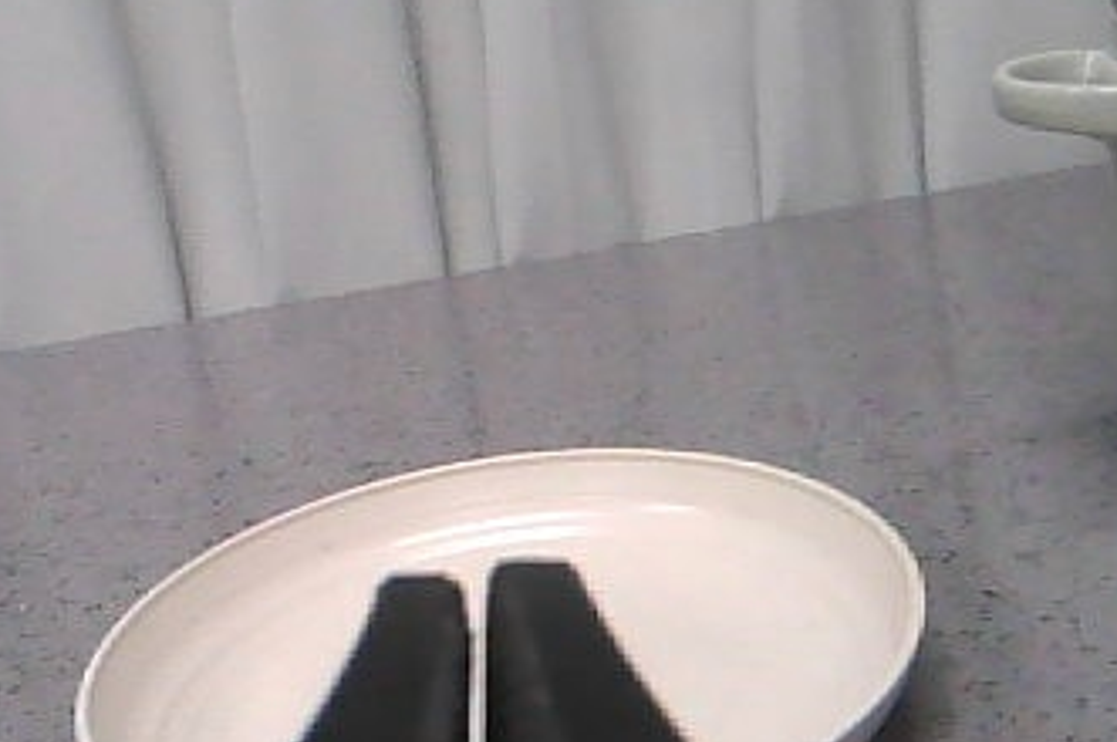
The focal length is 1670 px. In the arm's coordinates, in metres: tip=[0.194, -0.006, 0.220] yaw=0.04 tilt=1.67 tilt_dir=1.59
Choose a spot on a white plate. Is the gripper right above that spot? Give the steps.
White plate: pixel (764, 602)
Spot straight below the gripper: below the image
Error right in the image ≈ 0.059 m
Error up in the image ≈ 0.271 m
Image right, in the arm's axes = (cos(yaw), sin(yaw)) = (cos(0.04), sin(0.04)) = (0.999, 0.040)
Image up, in the arm's axes = (-sin(yaw), cos(yaw)) = (-0.040, 0.999)
Move = error right * image right + error up * image up = 0.059 * (0.999, 0.040) + 0.271 * (-0.040, 0.999) = (0.048, 0.273) m
New position = tip + move = (0.194, -0.006) + (0.048, 0.273) = (0.242, 0.267) m
Length of the move = sqrt(0.048^2 + 0.273^2) = 0.277 m
Lined up (within 0.02 m)? 0.277 >= 0.02, so no
